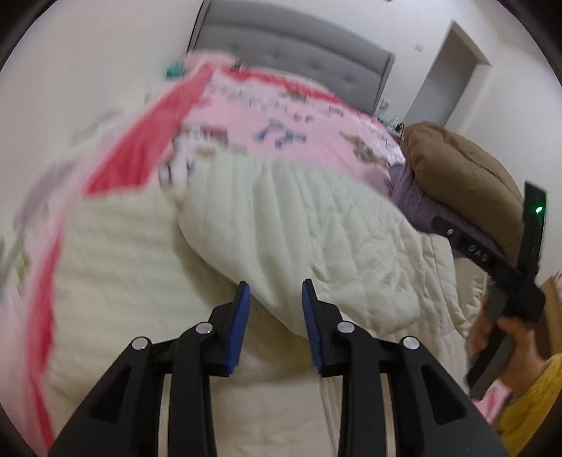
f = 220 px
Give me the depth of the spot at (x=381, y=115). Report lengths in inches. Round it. About 66 inches.
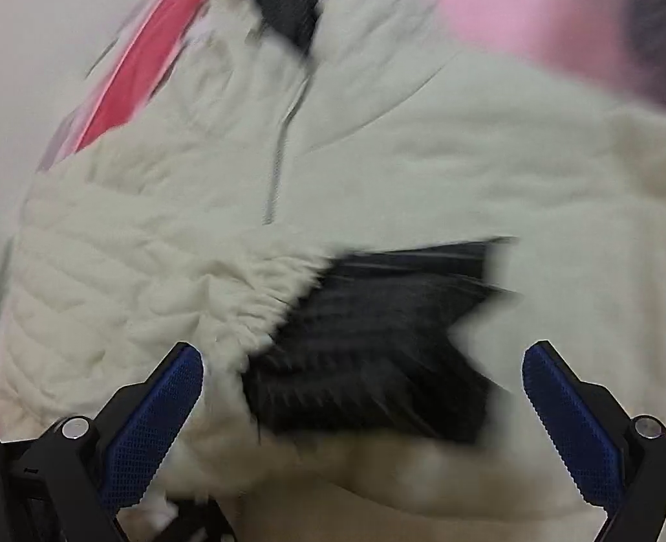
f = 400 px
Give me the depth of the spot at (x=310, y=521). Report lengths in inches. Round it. About 7 inches.
